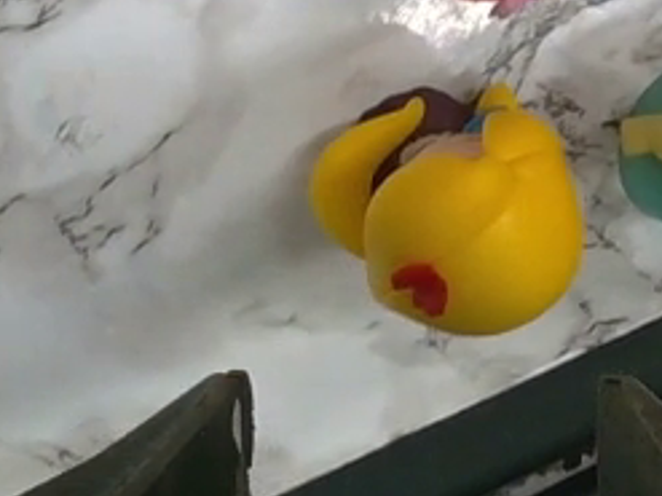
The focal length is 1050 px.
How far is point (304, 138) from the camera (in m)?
0.20
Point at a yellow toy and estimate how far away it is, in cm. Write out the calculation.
Pixel: (448, 194)
Edge pixels: (367, 278), (556, 137)
Size in pixels = sqrt((556 - 367)**2 + (278 - 137)**2) = 236 px
Actual size ~ 3.6 cm
Distance = focal length * actual size / size in pixels = 1050 * 3.6 / 236 = 16.0 cm
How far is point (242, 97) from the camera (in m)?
0.19
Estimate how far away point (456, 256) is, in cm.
15.0
